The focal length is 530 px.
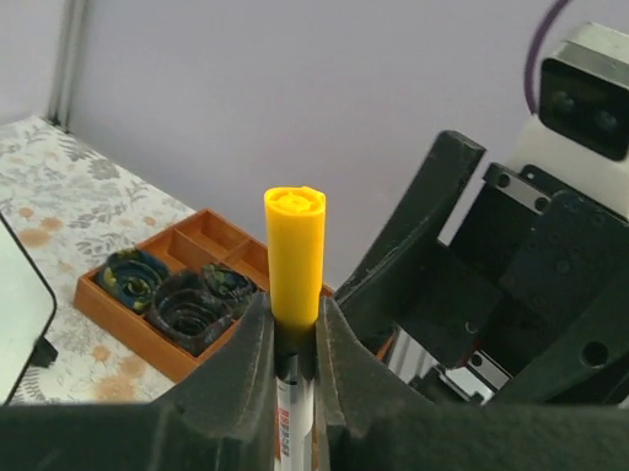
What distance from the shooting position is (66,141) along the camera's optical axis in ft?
2.96

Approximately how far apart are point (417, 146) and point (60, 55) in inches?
25.04

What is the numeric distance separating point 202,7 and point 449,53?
1.265 feet

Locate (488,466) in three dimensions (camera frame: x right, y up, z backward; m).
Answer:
(0.010, -0.014, -0.032)

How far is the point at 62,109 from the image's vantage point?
38.01 inches

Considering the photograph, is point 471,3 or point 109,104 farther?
point 109,104

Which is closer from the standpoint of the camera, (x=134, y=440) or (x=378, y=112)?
(x=134, y=440)

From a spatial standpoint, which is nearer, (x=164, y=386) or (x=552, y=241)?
(x=552, y=241)

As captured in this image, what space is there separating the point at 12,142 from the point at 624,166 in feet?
2.90

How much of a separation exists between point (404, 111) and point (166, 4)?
1.364 feet

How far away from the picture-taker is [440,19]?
719 mm

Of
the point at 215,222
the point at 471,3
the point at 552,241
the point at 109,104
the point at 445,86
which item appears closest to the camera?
the point at 552,241

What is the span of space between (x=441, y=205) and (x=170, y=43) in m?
0.76

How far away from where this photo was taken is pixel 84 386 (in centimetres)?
55.7

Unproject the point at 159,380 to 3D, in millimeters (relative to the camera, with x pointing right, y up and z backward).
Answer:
(-178, -167, -600)

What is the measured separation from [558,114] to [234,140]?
0.72 m

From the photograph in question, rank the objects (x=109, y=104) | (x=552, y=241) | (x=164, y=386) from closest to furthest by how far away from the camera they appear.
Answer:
(x=552, y=241), (x=164, y=386), (x=109, y=104)

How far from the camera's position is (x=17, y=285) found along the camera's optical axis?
1.726 feet

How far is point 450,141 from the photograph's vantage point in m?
0.23

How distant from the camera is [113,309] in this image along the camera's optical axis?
604 millimetres

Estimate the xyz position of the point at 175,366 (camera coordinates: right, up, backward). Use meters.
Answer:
(-0.158, -0.148, -0.594)

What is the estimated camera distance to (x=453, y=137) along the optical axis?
0.23 meters

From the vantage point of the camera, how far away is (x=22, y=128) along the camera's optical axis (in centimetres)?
88.4
